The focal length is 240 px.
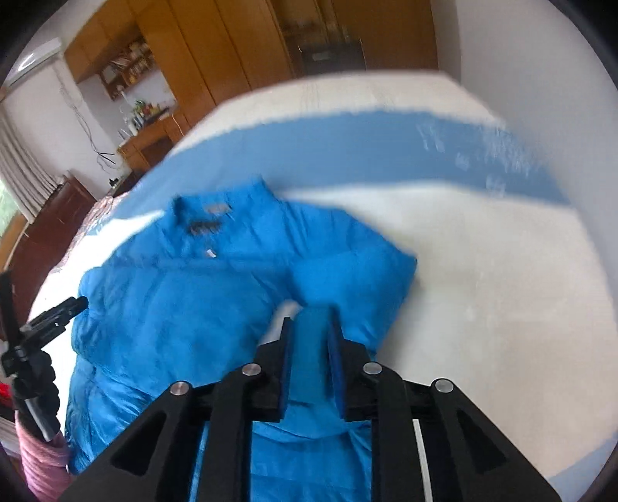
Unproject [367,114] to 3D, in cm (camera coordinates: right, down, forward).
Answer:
(12.3, -31.3, 41.7)

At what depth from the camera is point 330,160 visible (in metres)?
0.34

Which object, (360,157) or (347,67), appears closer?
(360,157)

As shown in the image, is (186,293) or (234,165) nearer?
(186,293)

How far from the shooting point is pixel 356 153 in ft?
1.09

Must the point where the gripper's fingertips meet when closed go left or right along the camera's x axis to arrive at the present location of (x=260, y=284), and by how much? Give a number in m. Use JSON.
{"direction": "left", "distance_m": 0.043}

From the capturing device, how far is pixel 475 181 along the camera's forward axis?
0.25m

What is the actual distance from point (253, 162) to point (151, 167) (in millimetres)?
2646

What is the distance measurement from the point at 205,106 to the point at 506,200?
7.358ft

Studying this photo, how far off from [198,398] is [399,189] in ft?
0.94

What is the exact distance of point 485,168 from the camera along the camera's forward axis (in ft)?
0.85

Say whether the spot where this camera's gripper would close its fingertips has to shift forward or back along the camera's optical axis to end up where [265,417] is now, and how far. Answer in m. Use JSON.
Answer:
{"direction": "back", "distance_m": 0.067}

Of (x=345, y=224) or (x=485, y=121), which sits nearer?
(x=345, y=224)

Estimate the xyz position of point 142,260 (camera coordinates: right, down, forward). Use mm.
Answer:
(-243, -5, 287)

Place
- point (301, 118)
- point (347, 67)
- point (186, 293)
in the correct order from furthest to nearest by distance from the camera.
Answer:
1. point (347, 67)
2. point (301, 118)
3. point (186, 293)

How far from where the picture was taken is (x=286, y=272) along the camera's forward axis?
211 mm

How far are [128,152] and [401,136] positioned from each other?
2970 mm

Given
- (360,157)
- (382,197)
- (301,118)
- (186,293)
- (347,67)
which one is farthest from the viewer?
(347,67)

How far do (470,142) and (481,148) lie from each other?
2.4 cm

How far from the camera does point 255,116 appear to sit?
0.56 m

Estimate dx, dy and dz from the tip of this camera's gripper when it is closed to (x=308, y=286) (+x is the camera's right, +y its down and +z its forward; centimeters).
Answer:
(-0.2, -1.8, 5.9)

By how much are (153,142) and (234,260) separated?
262.8 cm

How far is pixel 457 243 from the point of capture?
20.7 centimetres

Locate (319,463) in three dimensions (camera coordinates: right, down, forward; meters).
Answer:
(0.007, 0.136, 0.120)

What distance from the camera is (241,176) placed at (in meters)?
0.37

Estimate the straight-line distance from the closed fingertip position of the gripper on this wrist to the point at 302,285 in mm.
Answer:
68

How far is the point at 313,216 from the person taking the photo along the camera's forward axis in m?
0.24
